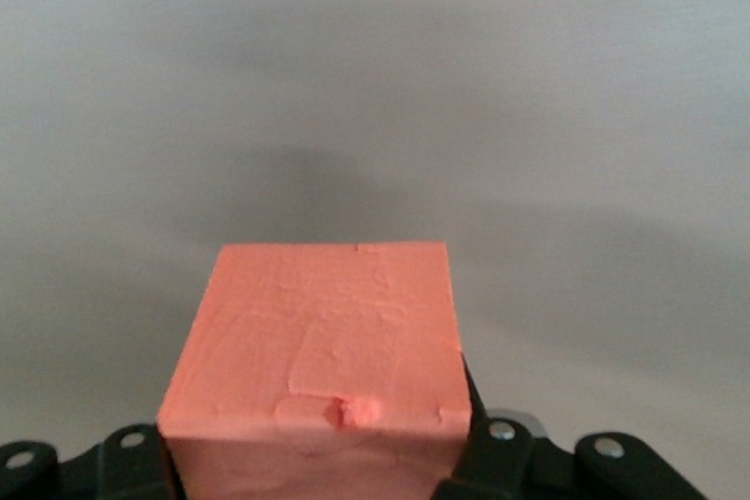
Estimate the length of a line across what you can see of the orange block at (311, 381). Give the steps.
Real size ≈ 6.2 cm
Endpoints: (172, 381), (465, 381)
Size in the image = 465 − 172 = 293 px
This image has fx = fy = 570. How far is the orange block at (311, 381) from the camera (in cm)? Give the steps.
Distance = focal length × real size ÷ size in the image = 570 × 6.2 ÷ 293 = 12.1 cm
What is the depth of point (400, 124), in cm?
27.5
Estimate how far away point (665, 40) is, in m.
0.239
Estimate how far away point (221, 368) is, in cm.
12.3
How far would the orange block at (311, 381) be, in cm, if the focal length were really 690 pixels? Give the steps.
Distance = focal length × real size ÷ size in the image = 690 × 6.2 ÷ 293 = 14.6 cm
